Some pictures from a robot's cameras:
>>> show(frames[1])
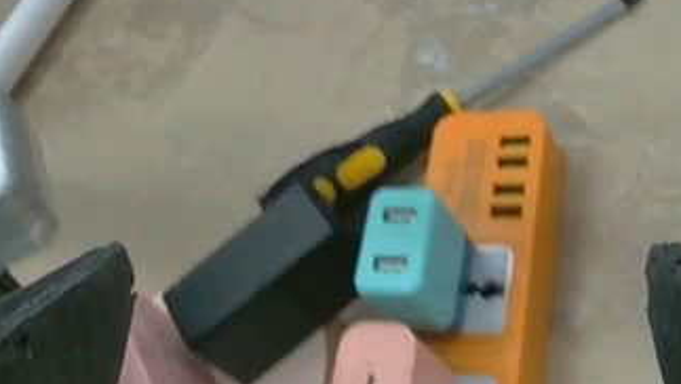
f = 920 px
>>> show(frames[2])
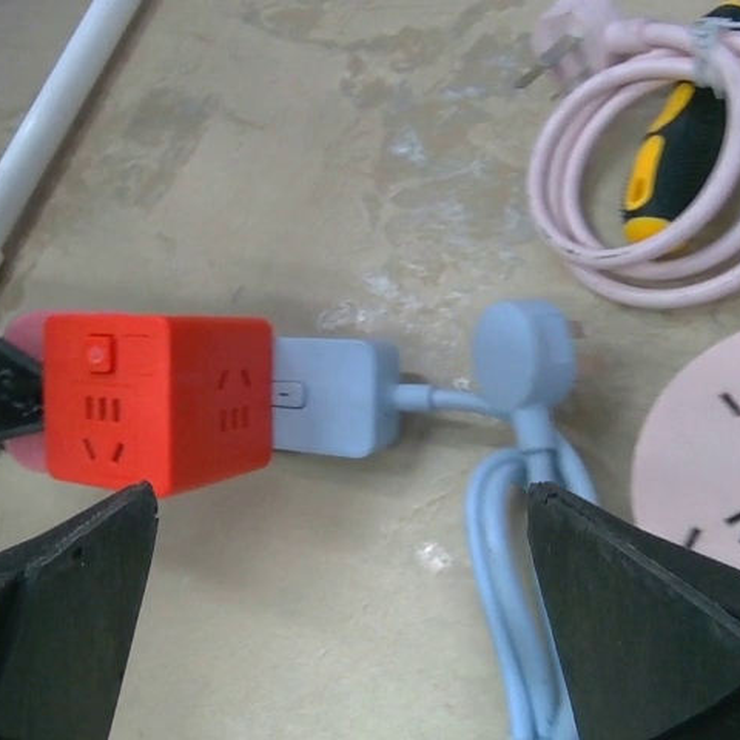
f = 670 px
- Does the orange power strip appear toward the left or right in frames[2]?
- Left.
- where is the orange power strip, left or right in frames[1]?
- Right.
